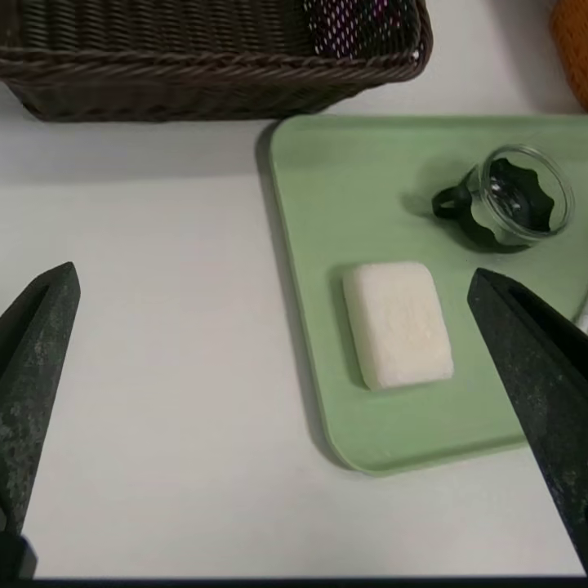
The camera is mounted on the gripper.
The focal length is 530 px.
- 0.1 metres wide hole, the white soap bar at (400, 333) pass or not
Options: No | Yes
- Yes
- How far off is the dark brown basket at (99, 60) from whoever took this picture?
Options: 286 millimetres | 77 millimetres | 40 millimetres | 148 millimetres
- 286 millimetres
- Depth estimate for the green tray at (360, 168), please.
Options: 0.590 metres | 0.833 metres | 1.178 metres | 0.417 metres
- 0.417 metres
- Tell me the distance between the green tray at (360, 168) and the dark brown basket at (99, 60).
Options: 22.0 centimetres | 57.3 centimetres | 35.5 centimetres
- 22.0 centimetres
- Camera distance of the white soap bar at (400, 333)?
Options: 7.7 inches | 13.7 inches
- 13.7 inches
